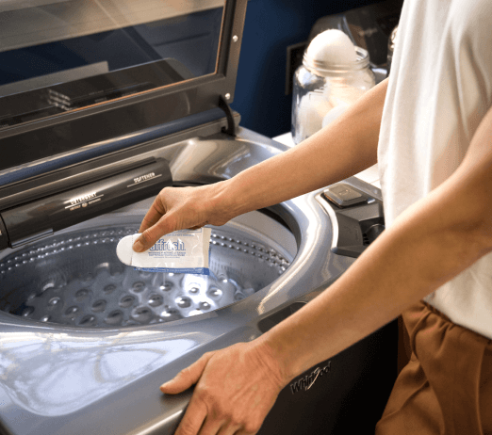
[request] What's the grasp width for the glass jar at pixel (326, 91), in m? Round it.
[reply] About 0.11 meters.
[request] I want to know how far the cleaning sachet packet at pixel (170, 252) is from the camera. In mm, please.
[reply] I'd estimate 989 millimeters.
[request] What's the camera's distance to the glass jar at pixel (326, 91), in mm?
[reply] 1345 millimeters, roughly.
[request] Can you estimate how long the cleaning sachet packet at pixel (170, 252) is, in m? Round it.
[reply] Around 0.11 meters long.
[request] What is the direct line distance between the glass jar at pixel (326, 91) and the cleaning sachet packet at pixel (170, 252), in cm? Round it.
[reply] It's about 50 centimeters.
